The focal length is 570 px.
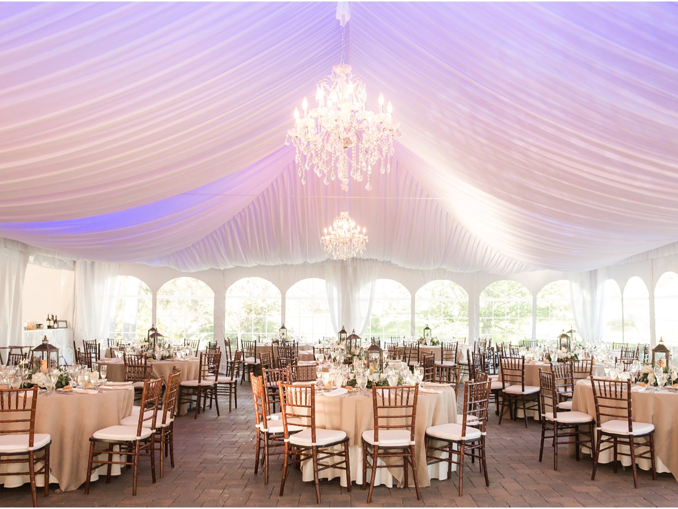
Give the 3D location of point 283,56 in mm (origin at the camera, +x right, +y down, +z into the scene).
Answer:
(-480, -1712, 4900)

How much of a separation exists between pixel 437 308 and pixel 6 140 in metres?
13.9

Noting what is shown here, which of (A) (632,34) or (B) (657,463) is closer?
(A) (632,34)

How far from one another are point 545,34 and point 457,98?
1381 millimetres

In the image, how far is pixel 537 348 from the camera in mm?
10161

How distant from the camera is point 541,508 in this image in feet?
15.5

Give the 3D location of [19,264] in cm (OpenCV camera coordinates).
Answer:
(-642, 21, 1139)

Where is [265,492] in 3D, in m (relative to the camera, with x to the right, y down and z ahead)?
(-0.67, 2.15, 5.12)

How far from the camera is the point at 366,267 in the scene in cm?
1658

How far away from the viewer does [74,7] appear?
128 inches

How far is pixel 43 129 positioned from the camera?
4.30 metres

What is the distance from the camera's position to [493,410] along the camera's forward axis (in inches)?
381

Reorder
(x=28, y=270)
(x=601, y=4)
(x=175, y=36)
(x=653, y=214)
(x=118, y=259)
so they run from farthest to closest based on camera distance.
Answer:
(x=28, y=270), (x=118, y=259), (x=653, y=214), (x=175, y=36), (x=601, y=4)

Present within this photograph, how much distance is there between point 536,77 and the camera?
13.4 ft

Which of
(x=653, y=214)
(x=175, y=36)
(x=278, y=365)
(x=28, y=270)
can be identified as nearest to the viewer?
(x=175, y=36)

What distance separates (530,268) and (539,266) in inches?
44.8

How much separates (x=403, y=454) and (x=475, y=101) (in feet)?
10.3

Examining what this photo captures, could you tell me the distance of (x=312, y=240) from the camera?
14151 millimetres

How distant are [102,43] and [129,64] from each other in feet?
0.95

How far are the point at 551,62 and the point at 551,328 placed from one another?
555 inches

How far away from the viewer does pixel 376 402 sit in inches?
202

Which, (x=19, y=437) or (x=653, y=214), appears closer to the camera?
(x=19, y=437)

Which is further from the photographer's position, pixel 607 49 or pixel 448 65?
pixel 448 65
